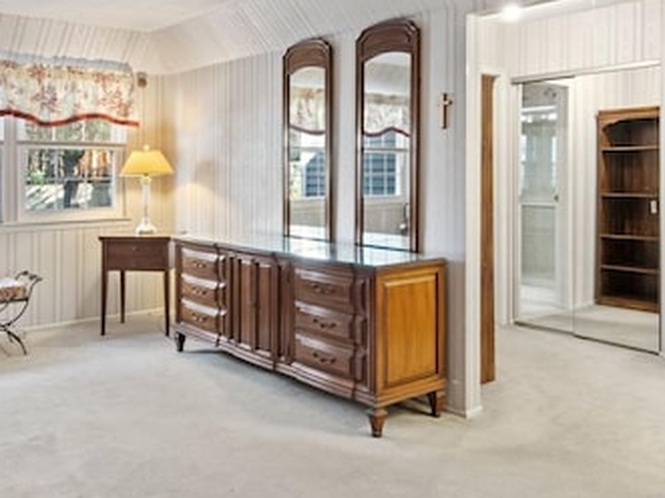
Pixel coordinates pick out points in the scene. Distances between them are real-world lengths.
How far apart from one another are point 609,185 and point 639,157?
362 mm

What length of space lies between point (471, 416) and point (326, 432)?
782 mm

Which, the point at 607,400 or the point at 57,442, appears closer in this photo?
the point at 57,442

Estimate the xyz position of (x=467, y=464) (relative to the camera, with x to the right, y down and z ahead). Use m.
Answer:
(0.58, 0.93, 3.25)

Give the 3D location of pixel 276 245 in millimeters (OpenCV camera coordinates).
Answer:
(-357, -25, 4470)

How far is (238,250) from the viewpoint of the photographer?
4506 mm

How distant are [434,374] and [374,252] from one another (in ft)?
2.45

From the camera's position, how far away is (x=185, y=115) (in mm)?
6107

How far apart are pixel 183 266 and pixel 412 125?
6.66 feet

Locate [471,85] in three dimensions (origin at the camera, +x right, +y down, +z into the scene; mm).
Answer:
(728, -869, 3750)

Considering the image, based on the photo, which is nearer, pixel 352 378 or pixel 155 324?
pixel 352 378

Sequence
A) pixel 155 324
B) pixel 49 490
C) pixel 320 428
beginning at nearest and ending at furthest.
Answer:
1. pixel 49 490
2. pixel 320 428
3. pixel 155 324

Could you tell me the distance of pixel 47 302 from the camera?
5776 mm

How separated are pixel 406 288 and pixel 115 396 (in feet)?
5.84

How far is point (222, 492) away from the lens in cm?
295

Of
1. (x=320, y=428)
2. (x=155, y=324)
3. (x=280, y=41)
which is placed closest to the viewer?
(x=320, y=428)

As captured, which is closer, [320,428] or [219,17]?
[320,428]

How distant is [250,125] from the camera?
538 cm

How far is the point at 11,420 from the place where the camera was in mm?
3703

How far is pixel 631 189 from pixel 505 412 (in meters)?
3.47

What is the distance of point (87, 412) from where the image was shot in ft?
12.6

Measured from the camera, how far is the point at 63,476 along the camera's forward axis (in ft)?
10.0

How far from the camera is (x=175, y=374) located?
4549mm
